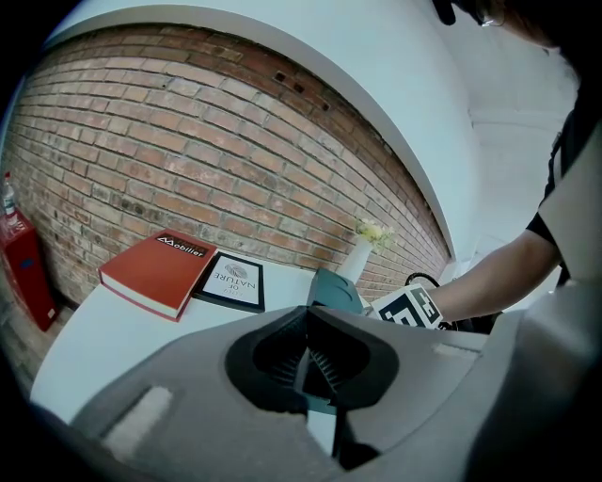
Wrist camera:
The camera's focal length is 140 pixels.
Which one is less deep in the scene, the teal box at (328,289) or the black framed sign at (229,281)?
The black framed sign
